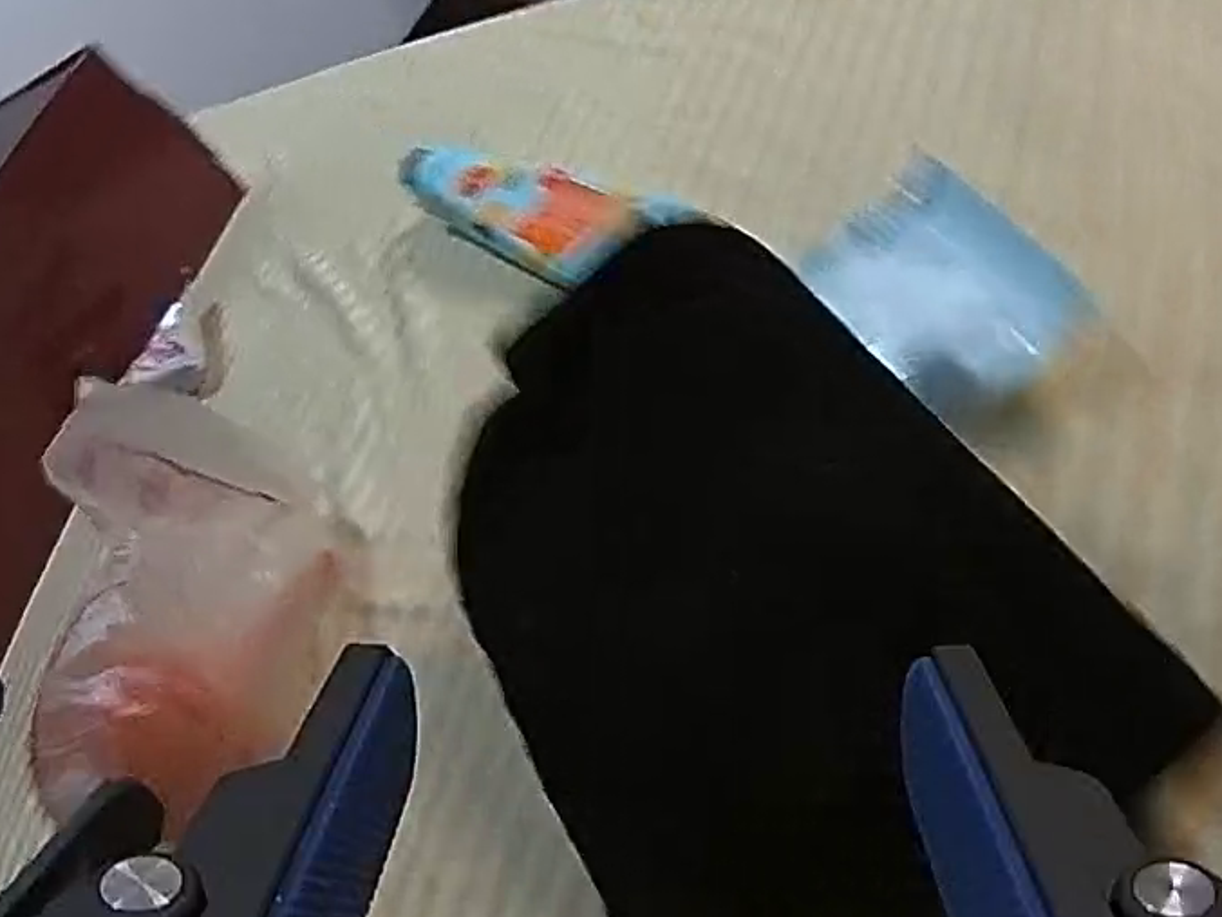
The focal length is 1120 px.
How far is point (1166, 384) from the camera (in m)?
0.20
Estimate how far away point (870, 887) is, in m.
0.15
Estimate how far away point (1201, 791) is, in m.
0.15
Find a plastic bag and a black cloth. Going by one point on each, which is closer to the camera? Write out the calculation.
Plastic bag: at (212, 623), depth ≈ 21.8 cm
Black cloth: at (714, 525), depth ≈ 19.0 cm
Compare the depths: 19.0 < 21.8
Closer: black cloth
